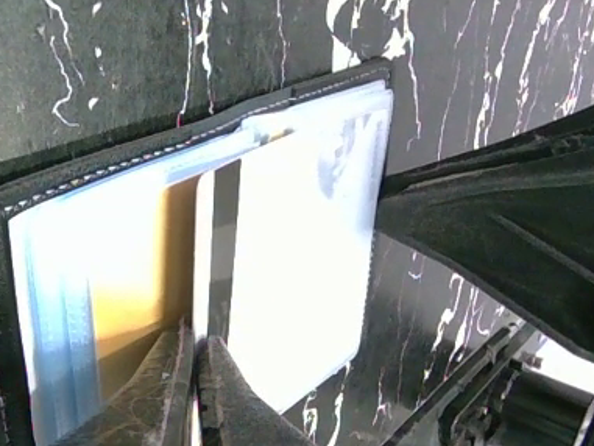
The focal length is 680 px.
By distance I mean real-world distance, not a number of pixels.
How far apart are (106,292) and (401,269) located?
177mm

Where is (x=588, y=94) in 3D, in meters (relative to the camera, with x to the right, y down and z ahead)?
(0.194, -0.086, 0.490)

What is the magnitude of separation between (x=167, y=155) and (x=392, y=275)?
6.24 inches

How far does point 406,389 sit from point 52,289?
25.6 centimetres

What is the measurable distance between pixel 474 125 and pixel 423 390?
14.4 cm

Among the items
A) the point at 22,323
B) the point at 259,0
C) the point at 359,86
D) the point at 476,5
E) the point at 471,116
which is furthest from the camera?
the point at 471,116

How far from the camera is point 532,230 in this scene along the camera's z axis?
211 mm

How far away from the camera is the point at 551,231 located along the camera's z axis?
20.8 centimetres

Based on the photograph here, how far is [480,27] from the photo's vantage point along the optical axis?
28.3 cm

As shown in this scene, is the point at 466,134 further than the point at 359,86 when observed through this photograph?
Yes

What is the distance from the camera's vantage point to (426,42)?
0.244 metres

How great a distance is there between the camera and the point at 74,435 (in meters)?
0.086

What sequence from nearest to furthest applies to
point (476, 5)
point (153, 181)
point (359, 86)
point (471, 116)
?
point (153, 181), point (359, 86), point (476, 5), point (471, 116)

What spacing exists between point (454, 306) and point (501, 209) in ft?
0.550

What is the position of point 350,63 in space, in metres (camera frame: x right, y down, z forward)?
(0.014, -0.046, 0.202)

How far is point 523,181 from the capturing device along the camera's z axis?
0.202 meters

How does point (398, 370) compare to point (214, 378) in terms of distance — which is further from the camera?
point (398, 370)

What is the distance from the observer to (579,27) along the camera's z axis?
0.418m

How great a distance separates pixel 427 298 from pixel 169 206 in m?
0.212

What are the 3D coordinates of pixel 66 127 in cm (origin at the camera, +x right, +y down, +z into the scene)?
(-4.2, -1.8, 12.0)

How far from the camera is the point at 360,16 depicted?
7.92 inches

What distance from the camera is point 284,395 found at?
0.204 meters
